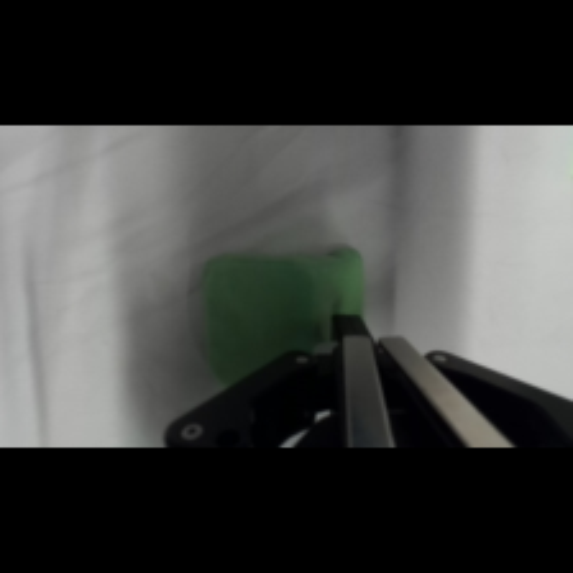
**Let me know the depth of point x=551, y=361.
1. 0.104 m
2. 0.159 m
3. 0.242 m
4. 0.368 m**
3

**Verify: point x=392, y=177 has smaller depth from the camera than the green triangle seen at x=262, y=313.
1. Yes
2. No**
2

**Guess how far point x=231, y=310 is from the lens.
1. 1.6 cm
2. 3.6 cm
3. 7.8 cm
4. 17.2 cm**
4

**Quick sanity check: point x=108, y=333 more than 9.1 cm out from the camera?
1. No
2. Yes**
2

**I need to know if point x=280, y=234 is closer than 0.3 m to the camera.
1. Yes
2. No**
1

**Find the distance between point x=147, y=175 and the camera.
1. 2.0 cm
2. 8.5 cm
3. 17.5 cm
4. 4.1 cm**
3

